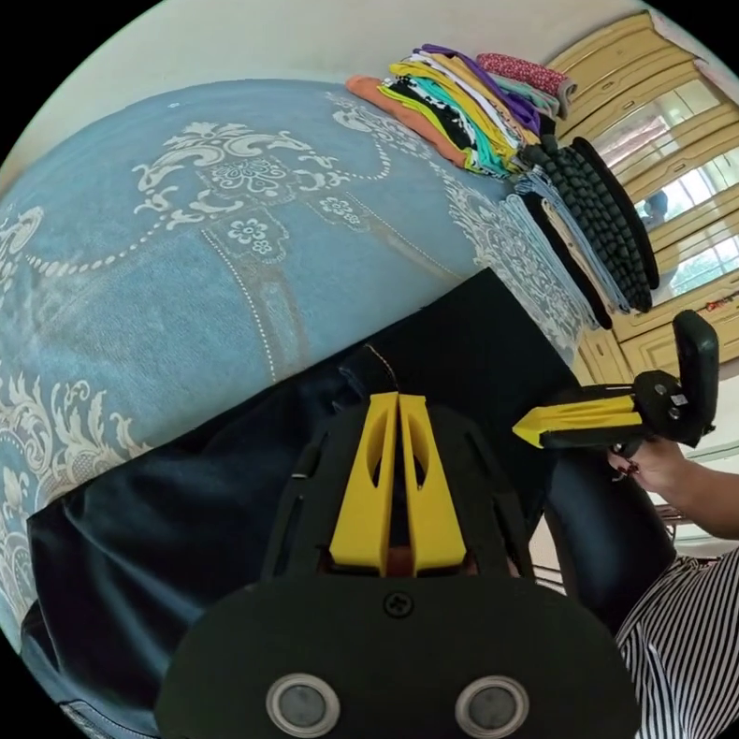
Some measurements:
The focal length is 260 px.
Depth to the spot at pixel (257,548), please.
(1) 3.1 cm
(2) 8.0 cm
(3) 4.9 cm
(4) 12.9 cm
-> 4
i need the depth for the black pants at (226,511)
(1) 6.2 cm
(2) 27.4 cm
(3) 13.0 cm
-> 3
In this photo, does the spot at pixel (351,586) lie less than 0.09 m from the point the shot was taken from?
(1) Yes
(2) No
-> 1
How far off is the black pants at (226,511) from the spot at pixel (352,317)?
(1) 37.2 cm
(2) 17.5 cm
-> 2
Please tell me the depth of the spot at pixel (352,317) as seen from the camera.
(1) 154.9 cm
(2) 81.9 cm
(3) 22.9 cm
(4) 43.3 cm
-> 3
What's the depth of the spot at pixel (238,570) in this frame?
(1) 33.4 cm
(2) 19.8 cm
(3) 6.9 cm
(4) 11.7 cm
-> 4
